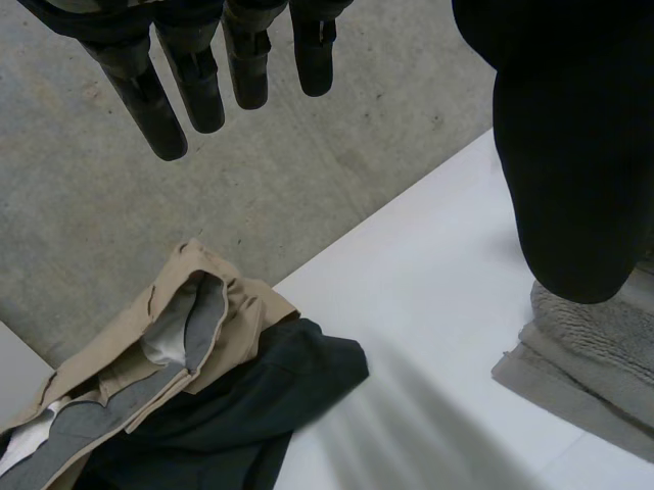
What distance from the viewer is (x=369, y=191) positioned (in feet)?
2.400

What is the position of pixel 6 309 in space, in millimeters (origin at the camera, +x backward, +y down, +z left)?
(-616, 95, 498)

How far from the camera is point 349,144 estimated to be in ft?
2.314

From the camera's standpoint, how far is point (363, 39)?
0.676 meters

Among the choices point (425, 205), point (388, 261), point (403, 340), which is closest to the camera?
point (403, 340)

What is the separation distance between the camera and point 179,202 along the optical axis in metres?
0.650

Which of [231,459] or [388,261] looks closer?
[231,459]

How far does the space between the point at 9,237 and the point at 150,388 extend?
472 mm

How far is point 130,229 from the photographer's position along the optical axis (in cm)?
63.8

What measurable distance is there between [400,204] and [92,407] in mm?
541

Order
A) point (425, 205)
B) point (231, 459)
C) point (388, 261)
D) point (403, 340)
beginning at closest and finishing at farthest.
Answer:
point (231, 459), point (403, 340), point (388, 261), point (425, 205)

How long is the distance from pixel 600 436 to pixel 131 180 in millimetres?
647

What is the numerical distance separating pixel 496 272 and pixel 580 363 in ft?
0.486

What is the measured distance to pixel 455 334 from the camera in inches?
13.14

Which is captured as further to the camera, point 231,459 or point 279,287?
point 279,287

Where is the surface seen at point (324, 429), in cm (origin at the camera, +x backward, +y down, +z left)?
(-32.6, 14.8, 0.3)

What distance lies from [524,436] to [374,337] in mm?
180

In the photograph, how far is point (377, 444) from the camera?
284 mm

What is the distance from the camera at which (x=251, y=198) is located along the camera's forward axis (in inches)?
26.73

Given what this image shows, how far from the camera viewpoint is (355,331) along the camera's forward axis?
1.399 feet

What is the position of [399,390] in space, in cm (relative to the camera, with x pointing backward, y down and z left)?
(-31.7, 11.3, -5.6)

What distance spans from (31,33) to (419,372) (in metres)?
0.672
